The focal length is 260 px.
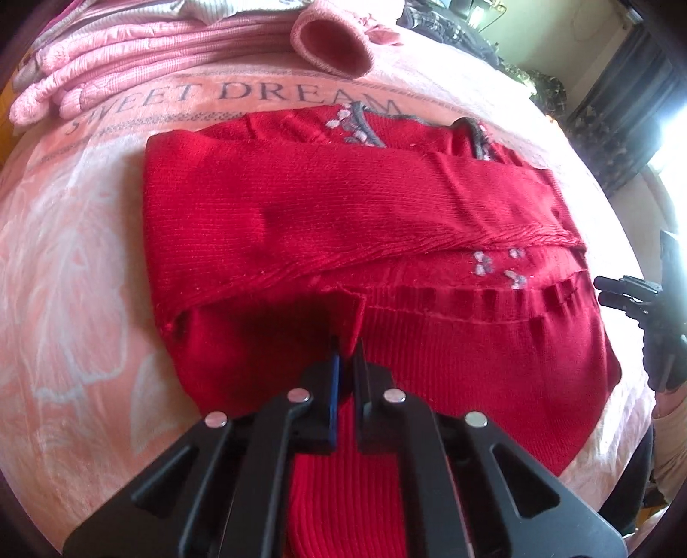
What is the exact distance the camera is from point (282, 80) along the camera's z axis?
0.226 metres

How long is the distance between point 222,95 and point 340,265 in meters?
0.222

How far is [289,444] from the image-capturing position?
0.199 ft

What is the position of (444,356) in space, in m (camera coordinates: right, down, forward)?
(0.056, 0.043, 0.138)

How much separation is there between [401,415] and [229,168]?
0.547ft

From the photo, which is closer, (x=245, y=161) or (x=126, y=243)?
(x=126, y=243)

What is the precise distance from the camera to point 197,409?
0.099 metres

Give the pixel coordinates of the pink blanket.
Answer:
(77, 241)

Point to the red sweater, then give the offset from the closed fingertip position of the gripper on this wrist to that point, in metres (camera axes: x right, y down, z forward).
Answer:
[344,215], offset (0.000, -0.076, 0.028)

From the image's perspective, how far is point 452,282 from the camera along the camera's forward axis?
0.522 ft

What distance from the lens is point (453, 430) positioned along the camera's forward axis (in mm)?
68

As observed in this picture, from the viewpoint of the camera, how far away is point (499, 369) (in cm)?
14.4

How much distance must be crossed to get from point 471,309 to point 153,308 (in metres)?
0.183

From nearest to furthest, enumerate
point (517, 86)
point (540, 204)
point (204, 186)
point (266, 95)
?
1. point (204, 186)
2. point (266, 95)
3. point (540, 204)
4. point (517, 86)

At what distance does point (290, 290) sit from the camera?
0.129 metres

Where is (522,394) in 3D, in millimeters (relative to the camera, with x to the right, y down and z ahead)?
(126, 80, 142)

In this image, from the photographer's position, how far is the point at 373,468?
4.12 inches

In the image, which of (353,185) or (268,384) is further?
(353,185)

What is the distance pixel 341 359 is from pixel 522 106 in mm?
963
